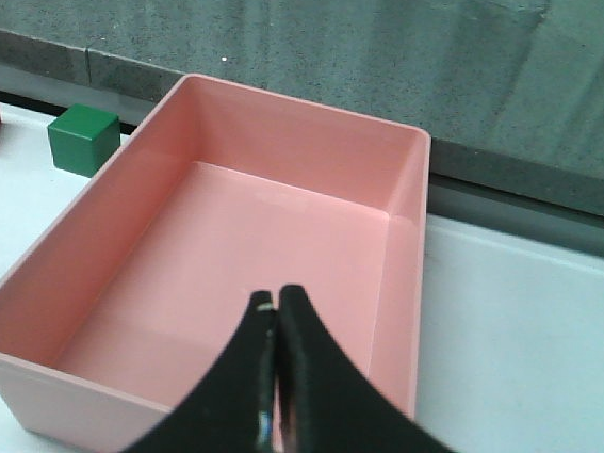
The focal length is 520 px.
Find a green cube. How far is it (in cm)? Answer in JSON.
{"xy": [83, 135], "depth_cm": 50.2}
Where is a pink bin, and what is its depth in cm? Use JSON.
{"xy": [242, 189], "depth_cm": 53.5}
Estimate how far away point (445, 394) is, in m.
0.394
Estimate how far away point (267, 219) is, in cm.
50.5
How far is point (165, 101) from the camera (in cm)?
46.4
